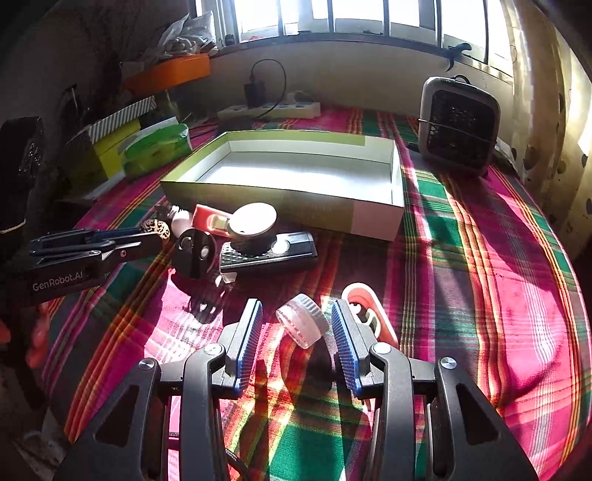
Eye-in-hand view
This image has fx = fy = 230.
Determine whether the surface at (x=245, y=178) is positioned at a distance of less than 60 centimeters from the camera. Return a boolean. True
